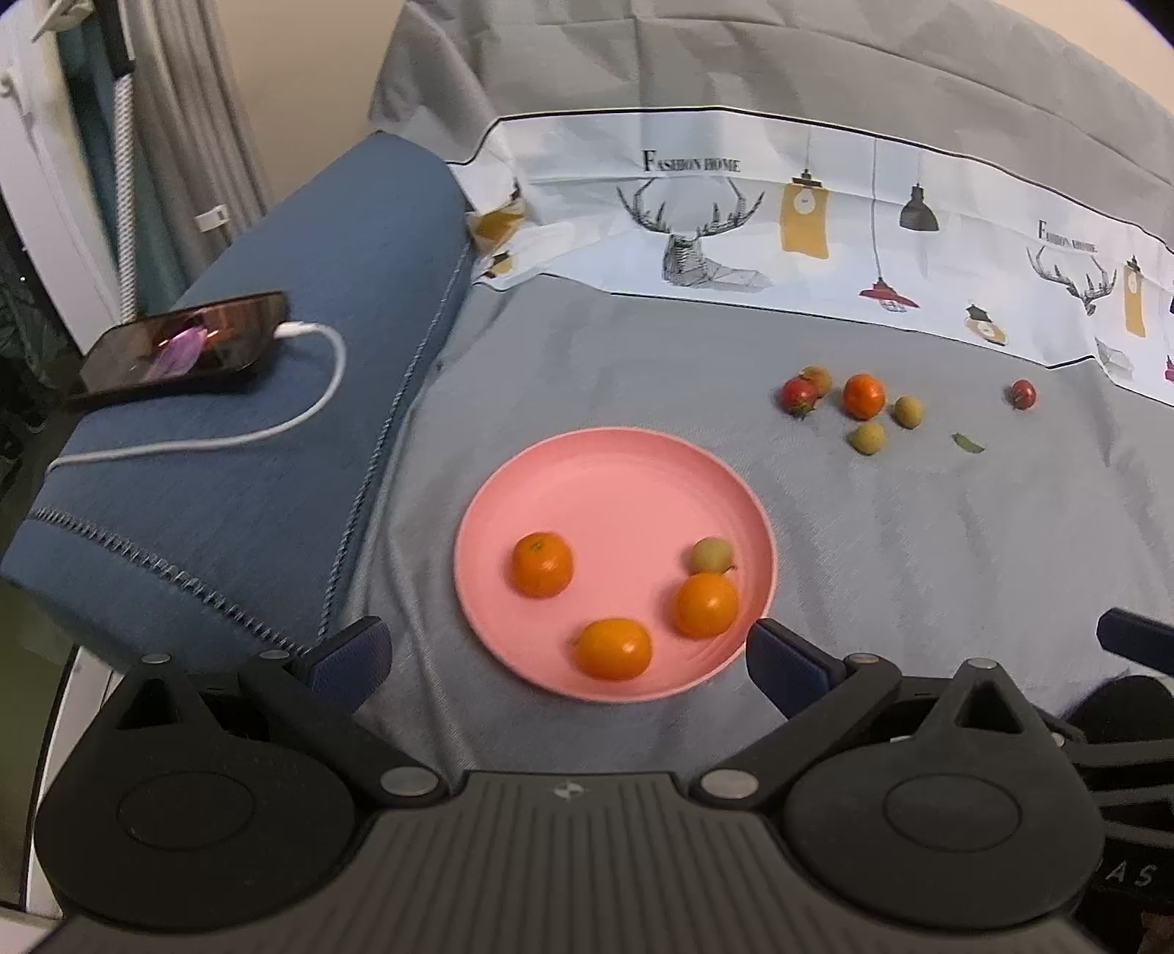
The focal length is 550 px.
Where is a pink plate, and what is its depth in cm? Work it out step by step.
Pixel: (629, 498)
Endpoints: (454, 565), (775, 565)
Apparent span = 775 - 454 = 321 px
Real span ≈ 20.1 cm
Depth = focal length * real span / apparent span = 550 * 20.1 / 321 = 34.4 cm
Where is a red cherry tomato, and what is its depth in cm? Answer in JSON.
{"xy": [797, 395], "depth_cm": 43.4}
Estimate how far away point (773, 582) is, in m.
0.314
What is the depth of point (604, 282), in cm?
57.0
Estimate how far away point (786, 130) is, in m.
0.533
